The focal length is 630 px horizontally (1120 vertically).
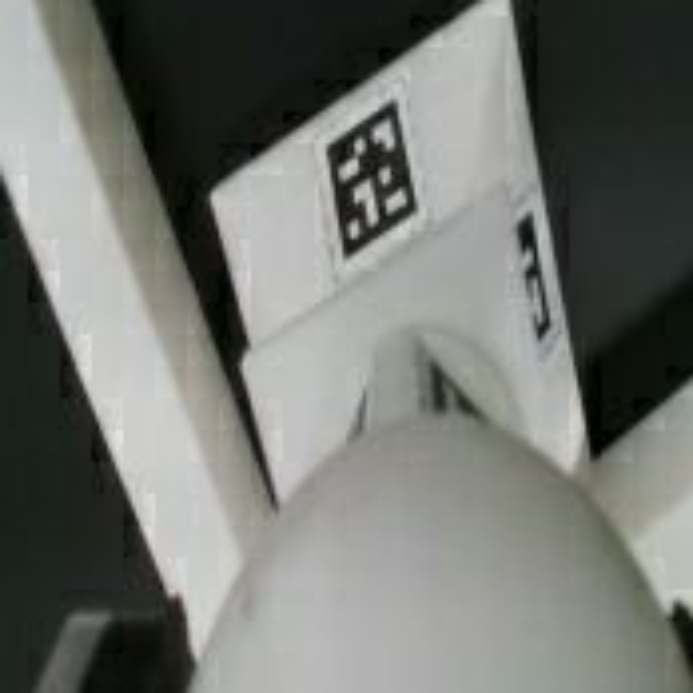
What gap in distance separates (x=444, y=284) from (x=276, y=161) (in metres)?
0.07

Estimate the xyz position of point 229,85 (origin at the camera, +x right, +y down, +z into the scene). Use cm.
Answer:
(-3.3, -4.1, 17.9)

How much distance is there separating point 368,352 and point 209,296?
0.08m

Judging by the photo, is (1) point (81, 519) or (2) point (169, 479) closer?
(2) point (169, 479)

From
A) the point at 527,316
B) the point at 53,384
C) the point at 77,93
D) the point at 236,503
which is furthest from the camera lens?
the point at 53,384

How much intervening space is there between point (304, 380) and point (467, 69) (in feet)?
0.23

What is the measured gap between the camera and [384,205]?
16.4cm

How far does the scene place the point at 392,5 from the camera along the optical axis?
0.17 meters

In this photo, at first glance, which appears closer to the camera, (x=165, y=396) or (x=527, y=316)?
(x=527, y=316)

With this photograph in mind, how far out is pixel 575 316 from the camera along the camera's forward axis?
186 mm

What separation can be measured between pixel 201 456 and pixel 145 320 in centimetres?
2.4

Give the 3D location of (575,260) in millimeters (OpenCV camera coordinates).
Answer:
(68, -14, 183)

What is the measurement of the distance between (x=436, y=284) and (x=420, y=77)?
5.6 cm

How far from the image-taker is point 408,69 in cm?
16.8

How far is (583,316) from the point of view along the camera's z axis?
0.18 m

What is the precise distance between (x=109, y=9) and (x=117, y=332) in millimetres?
53

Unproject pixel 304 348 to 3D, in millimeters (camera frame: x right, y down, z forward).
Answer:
(-8, 0, 126)

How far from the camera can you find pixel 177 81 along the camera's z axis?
0.18 meters

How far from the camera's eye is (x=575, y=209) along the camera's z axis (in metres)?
0.18

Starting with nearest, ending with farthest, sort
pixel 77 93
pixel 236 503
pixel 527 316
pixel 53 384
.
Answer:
pixel 527 316, pixel 77 93, pixel 236 503, pixel 53 384

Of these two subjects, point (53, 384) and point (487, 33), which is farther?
point (53, 384)

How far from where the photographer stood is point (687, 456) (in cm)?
17.2

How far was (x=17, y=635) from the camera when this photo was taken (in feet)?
0.70
